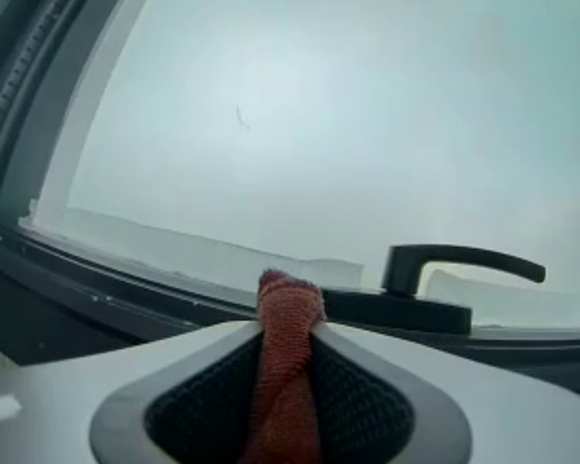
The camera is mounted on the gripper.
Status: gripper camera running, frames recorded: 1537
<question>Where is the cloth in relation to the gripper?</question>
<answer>The cloth is held between the two sides of the gripper.</answer>
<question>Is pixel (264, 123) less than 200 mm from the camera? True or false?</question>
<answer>False.</answer>
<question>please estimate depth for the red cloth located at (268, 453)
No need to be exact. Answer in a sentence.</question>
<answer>The estimated depth of the red cloth located at (268, 453) from the camera is 96 mm.</answer>
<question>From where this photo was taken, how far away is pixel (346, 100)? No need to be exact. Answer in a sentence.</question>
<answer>From the lens, pixel (346, 100) is about 257 mm away.</answer>
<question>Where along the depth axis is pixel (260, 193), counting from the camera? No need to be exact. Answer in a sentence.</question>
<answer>In camera coordinates, pixel (260, 193) has a depth of 254 mm.</answer>
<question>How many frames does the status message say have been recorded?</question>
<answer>The status message says 1537 frames have been recorded.</answer>
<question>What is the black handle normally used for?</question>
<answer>It is normally used for opening, closing and latching a window.</answer>
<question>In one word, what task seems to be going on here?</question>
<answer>Cleaning</answer>
